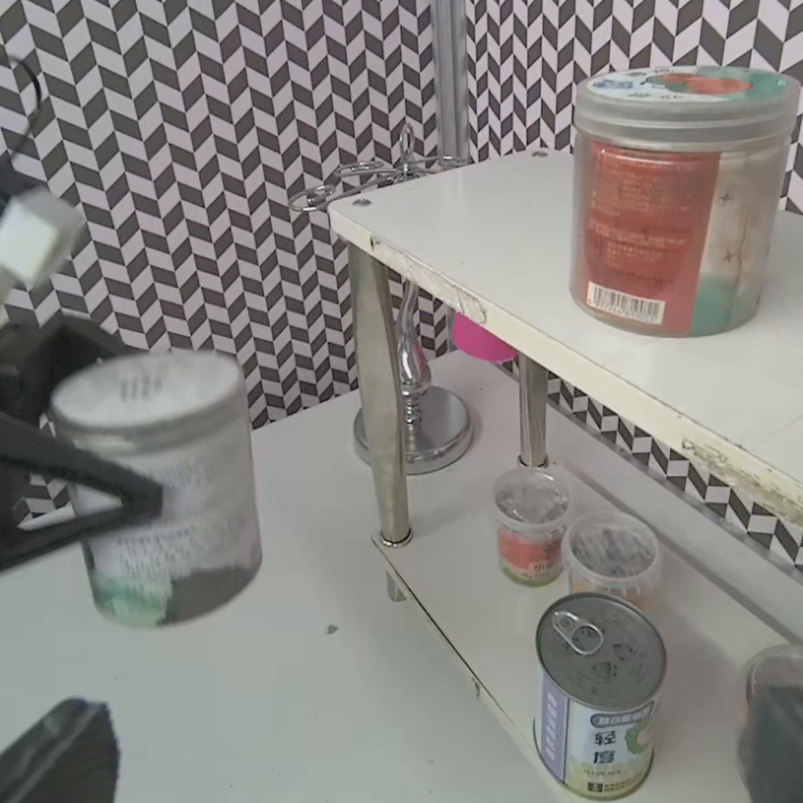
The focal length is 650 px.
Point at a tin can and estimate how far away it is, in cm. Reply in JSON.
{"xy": [598, 640], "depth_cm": 39.3}
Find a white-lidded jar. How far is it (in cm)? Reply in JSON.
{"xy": [684, 135], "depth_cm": 23.7}
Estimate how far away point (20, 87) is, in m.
0.625
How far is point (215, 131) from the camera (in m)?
0.733
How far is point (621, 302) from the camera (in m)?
0.278
